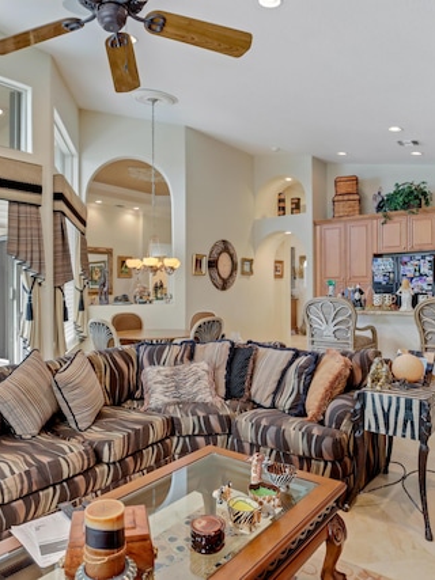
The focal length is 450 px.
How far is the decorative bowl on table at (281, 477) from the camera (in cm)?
191.3
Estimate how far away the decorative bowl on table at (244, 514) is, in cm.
162.5
